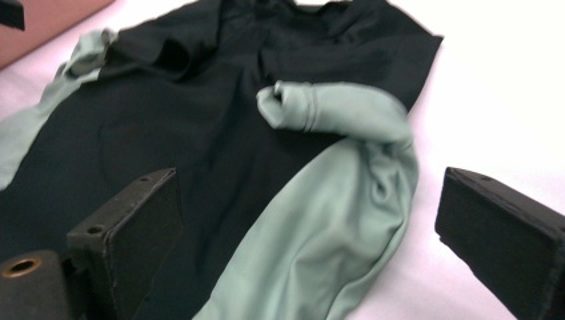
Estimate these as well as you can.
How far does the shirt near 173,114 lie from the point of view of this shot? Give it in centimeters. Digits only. 21.1
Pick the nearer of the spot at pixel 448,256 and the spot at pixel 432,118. spot at pixel 448,256
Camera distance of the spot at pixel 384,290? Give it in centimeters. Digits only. 13.5
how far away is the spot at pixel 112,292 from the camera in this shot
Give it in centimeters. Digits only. 6.0
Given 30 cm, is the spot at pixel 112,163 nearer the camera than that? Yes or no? Yes.
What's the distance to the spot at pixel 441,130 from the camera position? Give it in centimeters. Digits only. 18.4
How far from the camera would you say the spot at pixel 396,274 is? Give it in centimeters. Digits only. 13.9
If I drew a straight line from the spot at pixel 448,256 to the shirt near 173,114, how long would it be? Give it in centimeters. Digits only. 19.2
